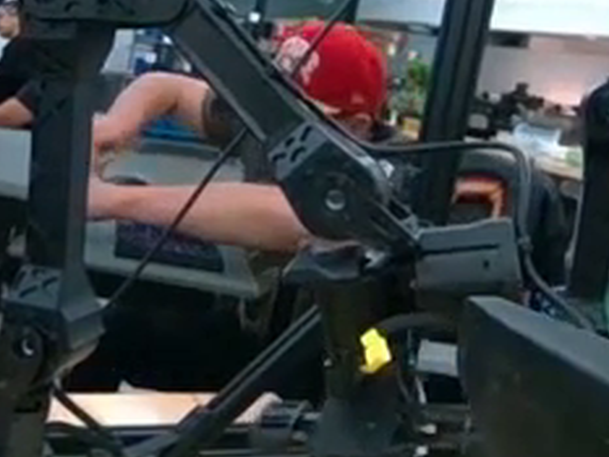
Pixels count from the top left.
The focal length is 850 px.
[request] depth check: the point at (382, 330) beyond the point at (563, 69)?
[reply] No.
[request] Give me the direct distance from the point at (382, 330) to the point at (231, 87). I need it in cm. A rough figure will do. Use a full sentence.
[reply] The distance separating the point at (382, 330) and the point at (231, 87) is roughly 19 cm.
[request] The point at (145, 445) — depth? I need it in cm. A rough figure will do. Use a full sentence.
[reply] The camera sees the point at (145, 445) at a depth of 74 cm.
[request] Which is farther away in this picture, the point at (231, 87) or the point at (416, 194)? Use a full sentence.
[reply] Of the point at (231, 87) and the point at (416, 194), the one farther from the camera is the point at (416, 194).
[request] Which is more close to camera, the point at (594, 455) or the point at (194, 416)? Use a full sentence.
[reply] Between the point at (194, 416) and the point at (594, 455), the nearer to the camera turns out to be the point at (594, 455).
